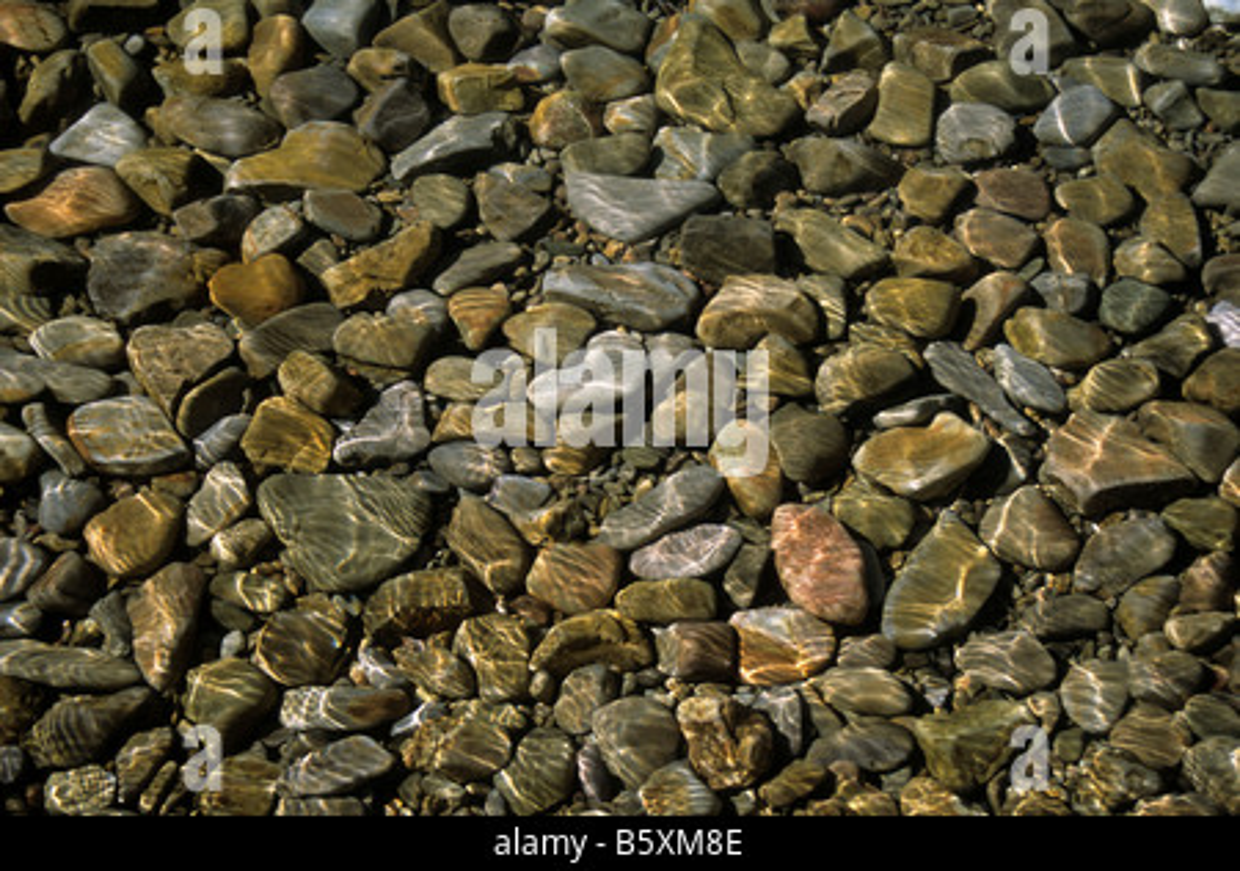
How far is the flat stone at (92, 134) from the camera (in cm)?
372.9
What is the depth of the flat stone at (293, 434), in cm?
311.7
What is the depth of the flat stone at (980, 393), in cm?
312.3
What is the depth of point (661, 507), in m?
2.965
